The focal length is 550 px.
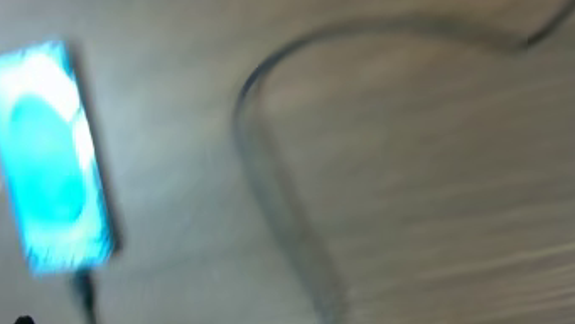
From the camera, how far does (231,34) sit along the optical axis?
337 mm

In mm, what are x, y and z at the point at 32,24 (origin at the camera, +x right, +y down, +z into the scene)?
(-171, -93, 372)

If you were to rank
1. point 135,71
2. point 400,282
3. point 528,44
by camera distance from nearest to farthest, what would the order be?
point 528,44, point 400,282, point 135,71

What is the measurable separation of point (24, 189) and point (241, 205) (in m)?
0.16

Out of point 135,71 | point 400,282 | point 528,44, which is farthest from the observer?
point 135,71

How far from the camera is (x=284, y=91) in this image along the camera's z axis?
333 mm

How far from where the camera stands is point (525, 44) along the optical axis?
29.4 cm

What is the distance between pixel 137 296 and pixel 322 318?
5.10 inches

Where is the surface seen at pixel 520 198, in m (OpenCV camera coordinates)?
(0.132, 0.020, 0.305)

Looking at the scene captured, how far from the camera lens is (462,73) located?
0.998 feet

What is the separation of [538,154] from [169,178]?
8.90 inches

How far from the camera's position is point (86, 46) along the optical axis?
363 mm

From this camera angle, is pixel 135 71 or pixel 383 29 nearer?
pixel 383 29

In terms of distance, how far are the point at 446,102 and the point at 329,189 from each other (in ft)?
0.28

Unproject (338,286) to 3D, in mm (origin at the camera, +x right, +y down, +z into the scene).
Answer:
(32, 77, 341)

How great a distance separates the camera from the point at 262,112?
0.34 metres

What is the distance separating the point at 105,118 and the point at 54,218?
3.11 inches

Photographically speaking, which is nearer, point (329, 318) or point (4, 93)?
point (329, 318)

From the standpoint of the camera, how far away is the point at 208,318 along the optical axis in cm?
36.8

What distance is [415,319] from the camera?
0.33 m

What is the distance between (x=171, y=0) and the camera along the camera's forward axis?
344 mm

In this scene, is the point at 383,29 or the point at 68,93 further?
the point at 68,93

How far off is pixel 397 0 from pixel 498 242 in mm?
150
